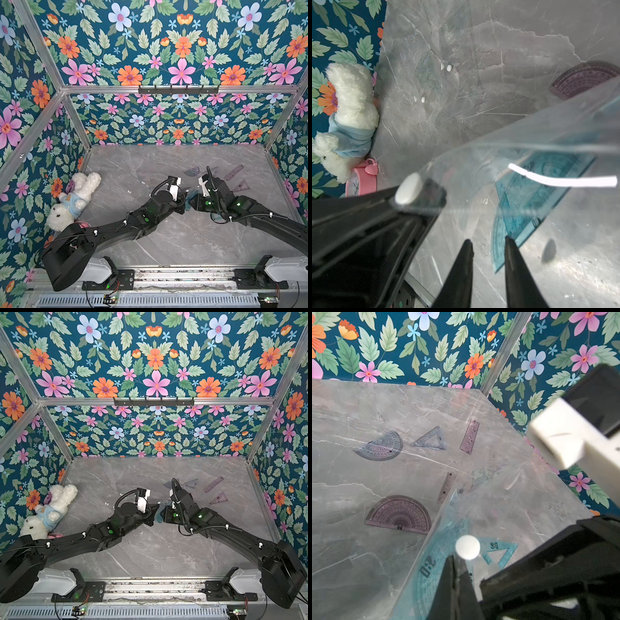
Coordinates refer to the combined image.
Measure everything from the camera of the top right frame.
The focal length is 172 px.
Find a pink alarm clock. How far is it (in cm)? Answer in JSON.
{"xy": [361, 177], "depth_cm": 46.7}
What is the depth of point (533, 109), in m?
0.241
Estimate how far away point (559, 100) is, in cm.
22.2
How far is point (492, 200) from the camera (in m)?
0.261
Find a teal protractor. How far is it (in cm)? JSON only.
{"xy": [522, 203], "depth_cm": 23.2}
